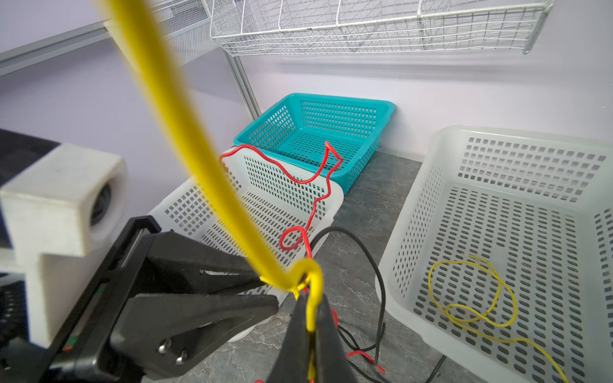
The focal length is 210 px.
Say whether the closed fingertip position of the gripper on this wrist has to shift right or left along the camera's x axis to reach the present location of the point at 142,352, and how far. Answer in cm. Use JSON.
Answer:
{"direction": "left", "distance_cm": 8.1}

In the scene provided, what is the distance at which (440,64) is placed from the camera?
405 mm

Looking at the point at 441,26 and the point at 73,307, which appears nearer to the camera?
the point at 73,307

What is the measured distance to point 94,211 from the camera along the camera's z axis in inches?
3.46

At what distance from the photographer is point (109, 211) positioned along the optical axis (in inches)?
3.87

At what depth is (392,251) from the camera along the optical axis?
0.27 m

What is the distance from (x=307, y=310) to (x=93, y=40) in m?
0.71

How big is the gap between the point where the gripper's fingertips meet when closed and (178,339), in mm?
89

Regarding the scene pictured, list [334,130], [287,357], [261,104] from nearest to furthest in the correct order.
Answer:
[287,357] < [334,130] < [261,104]

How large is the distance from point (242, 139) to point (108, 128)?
338 mm

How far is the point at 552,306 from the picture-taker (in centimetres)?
27.5

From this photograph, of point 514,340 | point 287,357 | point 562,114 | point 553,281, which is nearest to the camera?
point 287,357

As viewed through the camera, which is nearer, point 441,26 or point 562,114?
point 441,26

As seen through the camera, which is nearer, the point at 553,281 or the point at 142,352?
the point at 142,352

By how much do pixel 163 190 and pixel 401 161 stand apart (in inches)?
28.17

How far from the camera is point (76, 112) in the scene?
500 mm

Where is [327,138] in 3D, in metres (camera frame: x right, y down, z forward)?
(0.054, -0.129, 0.650)

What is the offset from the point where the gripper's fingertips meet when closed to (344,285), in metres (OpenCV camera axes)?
(0.059, 0.109, 0.267)

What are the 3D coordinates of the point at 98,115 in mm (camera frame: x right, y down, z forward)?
(-523, -158, 530)

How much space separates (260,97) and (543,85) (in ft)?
2.44

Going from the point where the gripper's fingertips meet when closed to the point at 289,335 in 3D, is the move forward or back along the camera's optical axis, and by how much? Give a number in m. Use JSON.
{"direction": "back", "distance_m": 0.025}

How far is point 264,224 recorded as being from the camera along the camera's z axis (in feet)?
1.58

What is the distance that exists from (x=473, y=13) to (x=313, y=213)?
34.4 cm

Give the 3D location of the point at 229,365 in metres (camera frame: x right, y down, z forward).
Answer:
(-0.121, 0.256, 0.324)

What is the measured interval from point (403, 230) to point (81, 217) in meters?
0.30

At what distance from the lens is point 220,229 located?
0.50 metres

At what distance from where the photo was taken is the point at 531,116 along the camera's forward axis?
1.204 feet
